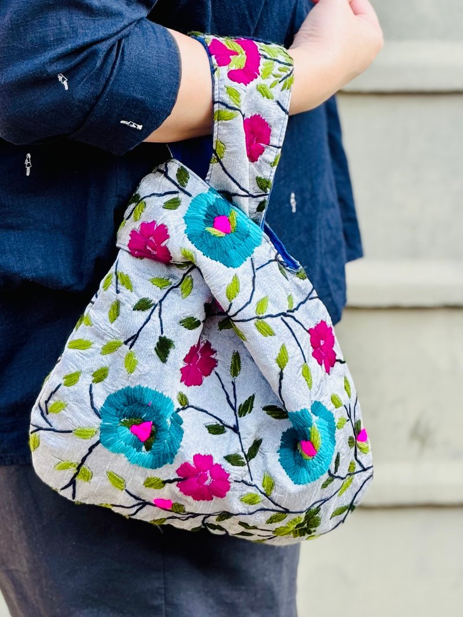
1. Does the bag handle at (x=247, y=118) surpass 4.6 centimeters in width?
yep
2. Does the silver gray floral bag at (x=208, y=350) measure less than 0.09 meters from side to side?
nope
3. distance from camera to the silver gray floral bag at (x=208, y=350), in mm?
Maybe 843 millimeters.
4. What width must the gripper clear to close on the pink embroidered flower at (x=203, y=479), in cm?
Something like 4.3 centimeters.
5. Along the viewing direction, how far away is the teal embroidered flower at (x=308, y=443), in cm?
82.9 centimeters from the camera.
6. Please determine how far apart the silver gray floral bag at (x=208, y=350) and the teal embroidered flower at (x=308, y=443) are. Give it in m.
Roughly 0.109 meters in a straight line.
